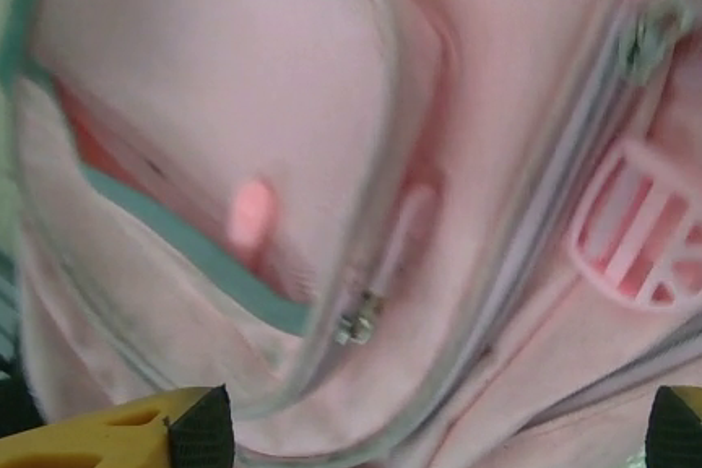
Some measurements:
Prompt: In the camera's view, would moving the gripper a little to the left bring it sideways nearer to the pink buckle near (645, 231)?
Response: No

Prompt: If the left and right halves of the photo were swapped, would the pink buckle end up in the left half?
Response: Yes

